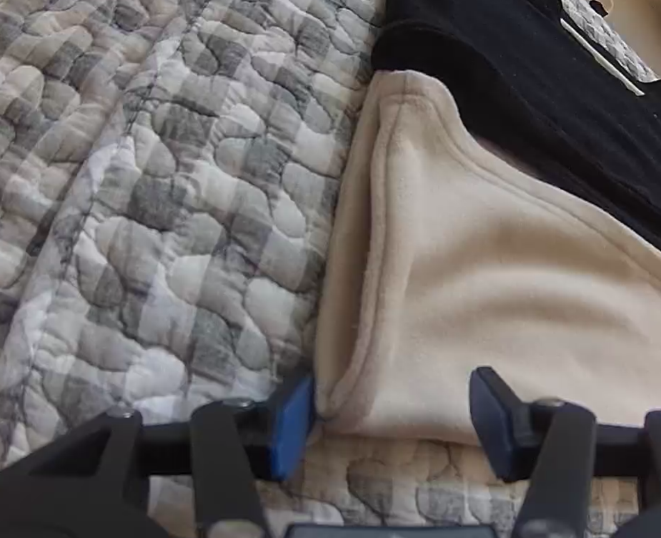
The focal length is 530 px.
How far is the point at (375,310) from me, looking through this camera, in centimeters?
16.2 cm
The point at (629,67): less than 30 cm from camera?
no
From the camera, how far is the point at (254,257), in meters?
0.167 m
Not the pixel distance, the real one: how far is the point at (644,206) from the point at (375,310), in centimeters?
22.2 cm
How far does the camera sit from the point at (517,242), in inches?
8.5 in
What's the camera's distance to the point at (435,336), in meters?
0.183 m
